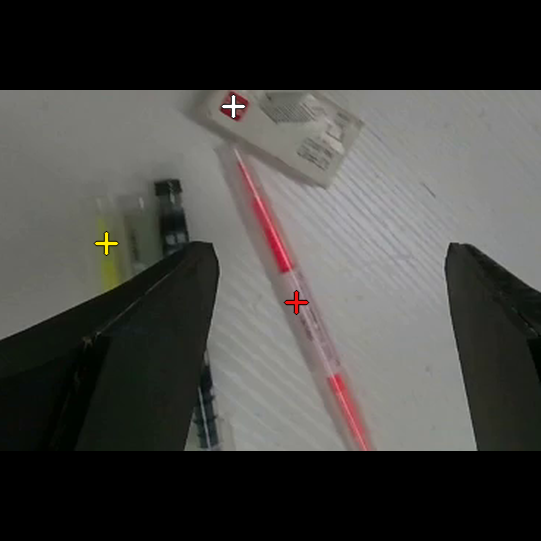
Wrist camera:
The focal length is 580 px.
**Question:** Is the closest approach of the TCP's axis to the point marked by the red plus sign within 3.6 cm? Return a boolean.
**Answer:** false

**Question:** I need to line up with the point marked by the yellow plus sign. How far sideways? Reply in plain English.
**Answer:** For the point marked by the yellow plus sign: 8.0 cm left.

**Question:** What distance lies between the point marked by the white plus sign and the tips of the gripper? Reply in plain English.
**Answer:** 7.9 cm from the fingertips.

